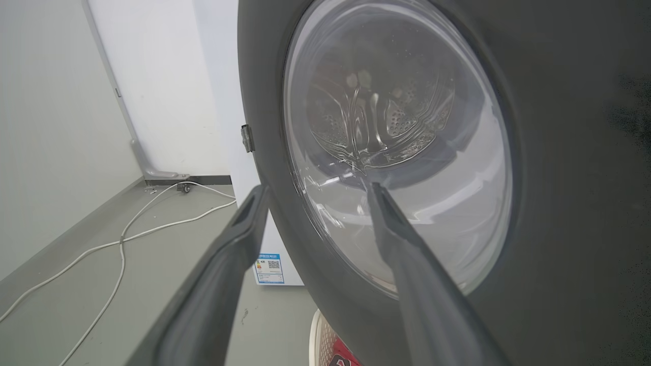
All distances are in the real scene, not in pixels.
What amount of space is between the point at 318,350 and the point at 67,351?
0.631 m

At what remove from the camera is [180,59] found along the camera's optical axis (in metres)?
0.946

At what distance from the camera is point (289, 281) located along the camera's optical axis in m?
0.652

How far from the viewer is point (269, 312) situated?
626 mm

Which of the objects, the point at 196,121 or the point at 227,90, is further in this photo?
the point at 196,121

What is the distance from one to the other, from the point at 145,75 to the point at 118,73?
0.117 metres

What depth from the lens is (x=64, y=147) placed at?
814 mm

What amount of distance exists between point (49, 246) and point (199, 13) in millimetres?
953

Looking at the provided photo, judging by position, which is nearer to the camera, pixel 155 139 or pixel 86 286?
pixel 86 286

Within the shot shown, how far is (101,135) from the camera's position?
3.142ft

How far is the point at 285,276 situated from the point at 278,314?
0.304 ft

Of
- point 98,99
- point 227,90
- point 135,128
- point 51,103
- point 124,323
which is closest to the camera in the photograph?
point 227,90

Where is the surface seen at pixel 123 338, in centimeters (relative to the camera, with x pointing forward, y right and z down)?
(58.4, -48.8, 39.5)

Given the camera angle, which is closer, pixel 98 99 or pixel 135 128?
pixel 98 99

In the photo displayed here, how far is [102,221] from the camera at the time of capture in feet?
3.196

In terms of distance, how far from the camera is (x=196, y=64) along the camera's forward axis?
0.947 m

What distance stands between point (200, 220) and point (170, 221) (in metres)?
0.122

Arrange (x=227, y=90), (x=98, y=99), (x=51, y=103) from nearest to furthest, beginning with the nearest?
1. (x=227, y=90)
2. (x=51, y=103)
3. (x=98, y=99)

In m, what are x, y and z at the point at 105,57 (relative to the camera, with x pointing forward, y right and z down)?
(0.943, -0.858, -0.471)

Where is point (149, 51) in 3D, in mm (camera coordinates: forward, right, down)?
(937, -668, -484)

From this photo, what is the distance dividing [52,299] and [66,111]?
60.3 cm

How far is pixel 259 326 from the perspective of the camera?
0.596 meters

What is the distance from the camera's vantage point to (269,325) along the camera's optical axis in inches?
23.57
